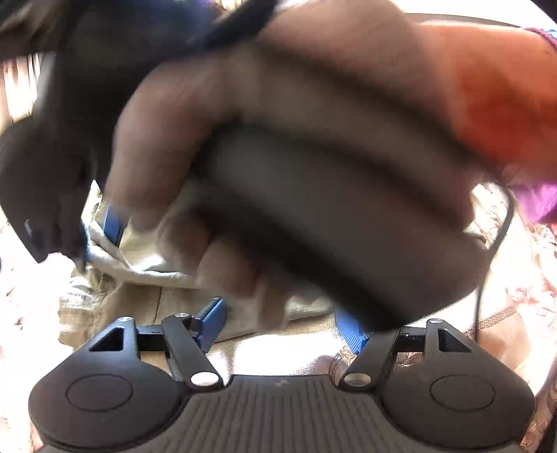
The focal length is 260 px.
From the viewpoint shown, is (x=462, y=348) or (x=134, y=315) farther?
(x=134, y=315)

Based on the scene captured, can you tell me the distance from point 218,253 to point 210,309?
5.1 cm

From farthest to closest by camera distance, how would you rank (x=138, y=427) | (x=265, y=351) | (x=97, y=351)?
1. (x=265, y=351)
2. (x=97, y=351)
3. (x=138, y=427)

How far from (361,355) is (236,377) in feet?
0.12

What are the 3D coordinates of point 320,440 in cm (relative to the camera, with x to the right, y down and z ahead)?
(0.8, 3.9, 4.0)

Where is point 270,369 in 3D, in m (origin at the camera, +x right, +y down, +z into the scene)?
(-0.006, 0.071, 0.134)

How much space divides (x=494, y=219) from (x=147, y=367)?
424 millimetres

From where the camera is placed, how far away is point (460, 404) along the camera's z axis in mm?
42

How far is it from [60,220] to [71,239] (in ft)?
0.05

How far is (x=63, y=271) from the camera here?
0.20 m

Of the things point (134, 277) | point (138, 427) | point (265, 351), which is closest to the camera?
point (138, 427)

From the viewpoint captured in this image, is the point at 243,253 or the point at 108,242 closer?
the point at 243,253

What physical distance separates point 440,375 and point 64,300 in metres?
0.28

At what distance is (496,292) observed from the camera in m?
0.19

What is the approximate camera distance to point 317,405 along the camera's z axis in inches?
2.00

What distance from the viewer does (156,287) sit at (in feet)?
0.57

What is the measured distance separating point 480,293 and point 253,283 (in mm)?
226

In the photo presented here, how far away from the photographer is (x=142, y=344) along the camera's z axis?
8.4 cm

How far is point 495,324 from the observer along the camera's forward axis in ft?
0.52

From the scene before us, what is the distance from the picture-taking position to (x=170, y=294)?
172mm

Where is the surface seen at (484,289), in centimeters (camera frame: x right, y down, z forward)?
(19.7, 4.5, 19.1)

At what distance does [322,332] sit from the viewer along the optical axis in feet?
0.50

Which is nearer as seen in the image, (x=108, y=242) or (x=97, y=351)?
(x=97, y=351)
